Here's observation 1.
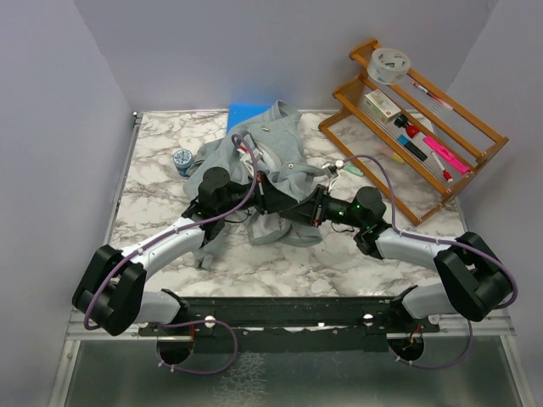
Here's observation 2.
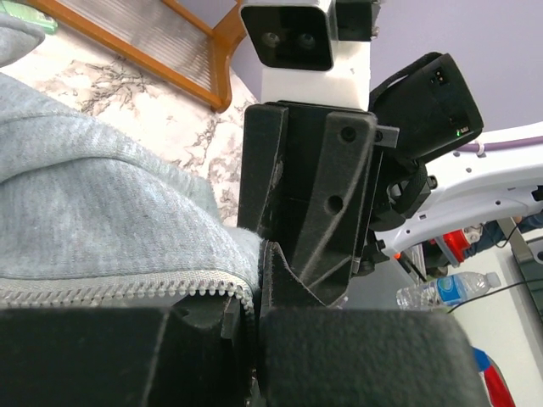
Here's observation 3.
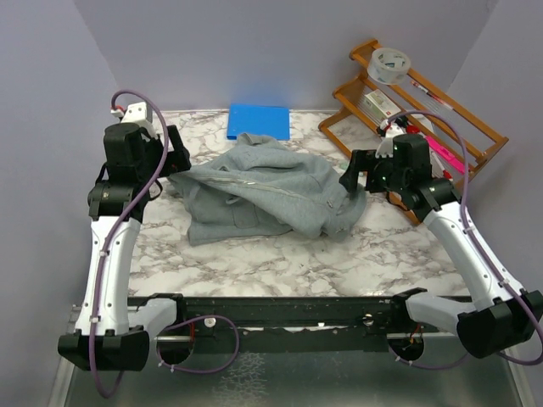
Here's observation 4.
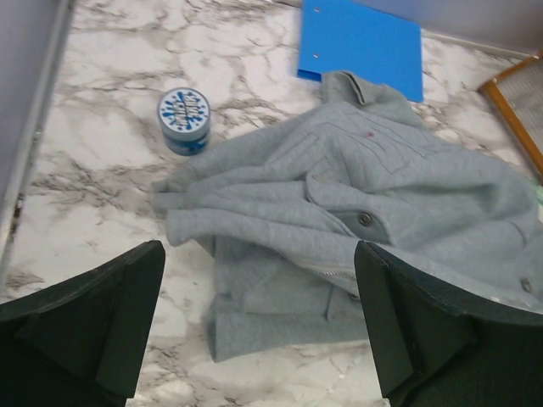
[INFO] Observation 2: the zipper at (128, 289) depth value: 3.1 in
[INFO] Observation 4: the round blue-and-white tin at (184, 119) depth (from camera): 15.8 in
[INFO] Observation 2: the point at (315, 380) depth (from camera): 1.2 in
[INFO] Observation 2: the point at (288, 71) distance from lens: 6.9 in
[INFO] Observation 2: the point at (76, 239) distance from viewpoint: 3.4 in
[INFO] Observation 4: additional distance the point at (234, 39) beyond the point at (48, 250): 4.6 in
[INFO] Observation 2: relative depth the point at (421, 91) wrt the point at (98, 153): 4.5 in
